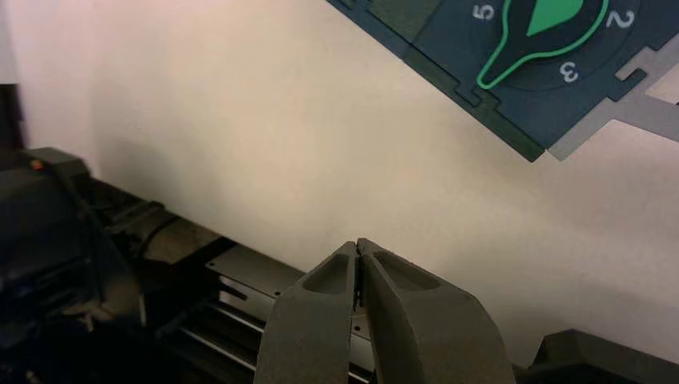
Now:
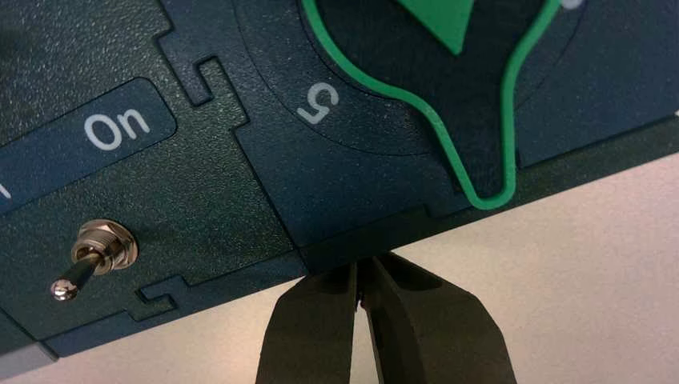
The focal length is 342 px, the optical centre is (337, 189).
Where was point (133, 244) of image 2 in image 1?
out of view
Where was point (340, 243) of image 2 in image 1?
moved
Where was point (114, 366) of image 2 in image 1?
[344, 166]
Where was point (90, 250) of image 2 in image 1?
out of view
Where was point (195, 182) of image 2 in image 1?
out of view
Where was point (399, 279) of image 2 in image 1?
on the gripper
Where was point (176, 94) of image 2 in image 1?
out of view
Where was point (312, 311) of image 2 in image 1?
on the gripper
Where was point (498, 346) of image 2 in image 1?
on the gripper
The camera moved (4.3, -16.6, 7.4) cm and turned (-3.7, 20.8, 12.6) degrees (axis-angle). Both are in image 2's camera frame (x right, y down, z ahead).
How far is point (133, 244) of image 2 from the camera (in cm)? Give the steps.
In image 1: out of view, so can't triangulate
Estimated depth ≈ 9.8 cm
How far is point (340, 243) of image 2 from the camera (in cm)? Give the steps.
In image 1: it moved, so can't triangulate
Estimated depth ≈ 9.8 cm
